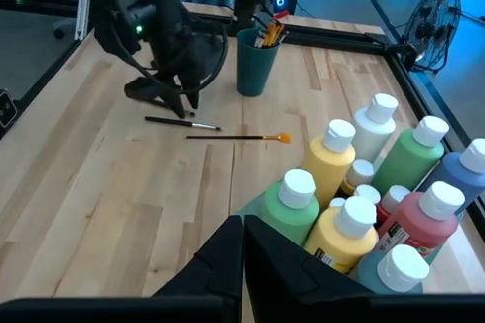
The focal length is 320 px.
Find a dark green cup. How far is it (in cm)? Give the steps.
Location: (254, 59)
Edge pixels: (237, 62), (273, 62)
Apparent span = 273 - 237 = 36 px
True span ≈ 6.6 cm
Depth = focal length · true span / apparent span = 320 · 6.6 / 36 = 58.7 cm
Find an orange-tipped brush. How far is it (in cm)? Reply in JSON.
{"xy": [283, 137], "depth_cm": 55.8}
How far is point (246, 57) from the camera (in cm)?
56.5
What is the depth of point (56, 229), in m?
0.401
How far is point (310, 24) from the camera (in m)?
0.867
